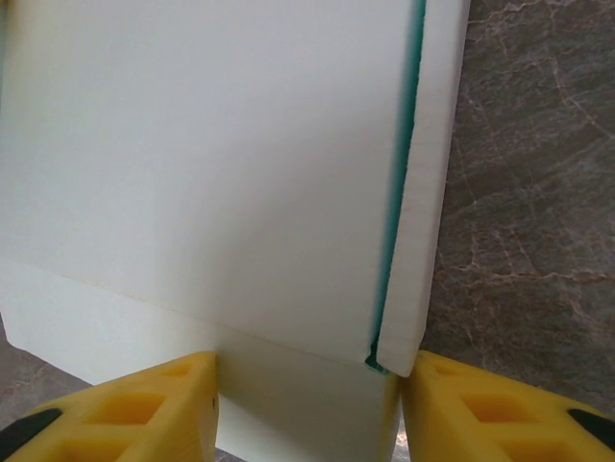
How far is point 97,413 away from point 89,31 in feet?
0.365

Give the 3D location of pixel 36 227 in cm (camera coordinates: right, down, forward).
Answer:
(-9.3, 0.0, 12.6)

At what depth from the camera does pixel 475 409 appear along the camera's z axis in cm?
7.0

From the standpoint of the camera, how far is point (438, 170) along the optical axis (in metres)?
0.078

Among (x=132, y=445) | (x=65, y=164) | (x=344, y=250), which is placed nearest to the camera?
(x=132, y=445)

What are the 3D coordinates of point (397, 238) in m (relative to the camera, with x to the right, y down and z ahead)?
(0.018, 0.002, 0.079)

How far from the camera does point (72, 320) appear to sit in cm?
12.0

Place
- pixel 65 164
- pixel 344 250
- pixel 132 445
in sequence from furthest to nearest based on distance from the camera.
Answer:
pixel 65 164 → pixel 344 250 → pixel 132 445

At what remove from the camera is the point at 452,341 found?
107mm

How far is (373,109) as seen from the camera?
0.081 meters

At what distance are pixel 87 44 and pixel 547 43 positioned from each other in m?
0.132

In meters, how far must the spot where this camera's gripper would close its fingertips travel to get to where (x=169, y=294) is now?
0.043

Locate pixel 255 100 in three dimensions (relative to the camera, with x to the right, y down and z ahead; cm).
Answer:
(-1.4, -3.1, 9.3)

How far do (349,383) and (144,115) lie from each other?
90 millimetres

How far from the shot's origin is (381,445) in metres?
0.081

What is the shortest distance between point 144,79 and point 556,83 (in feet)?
0.364

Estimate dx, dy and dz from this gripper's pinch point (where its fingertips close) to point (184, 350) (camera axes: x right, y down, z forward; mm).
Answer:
(-35, -2, 8)

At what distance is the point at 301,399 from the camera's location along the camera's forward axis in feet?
0.279

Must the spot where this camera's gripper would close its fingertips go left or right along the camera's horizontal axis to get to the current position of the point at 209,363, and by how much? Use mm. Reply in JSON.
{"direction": "left", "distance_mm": 23}

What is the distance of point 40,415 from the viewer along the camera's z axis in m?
0.062

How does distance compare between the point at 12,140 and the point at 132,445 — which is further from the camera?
the point at 12,140

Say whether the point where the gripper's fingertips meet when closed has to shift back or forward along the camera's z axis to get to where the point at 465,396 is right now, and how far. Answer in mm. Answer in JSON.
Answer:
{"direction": "back", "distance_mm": 25}

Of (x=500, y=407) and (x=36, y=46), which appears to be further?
(x=36, y=46)

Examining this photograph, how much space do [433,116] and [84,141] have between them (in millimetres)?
104

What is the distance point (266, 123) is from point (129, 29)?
0.189 feet

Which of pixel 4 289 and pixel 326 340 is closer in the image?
pixel 326 340

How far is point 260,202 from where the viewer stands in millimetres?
91
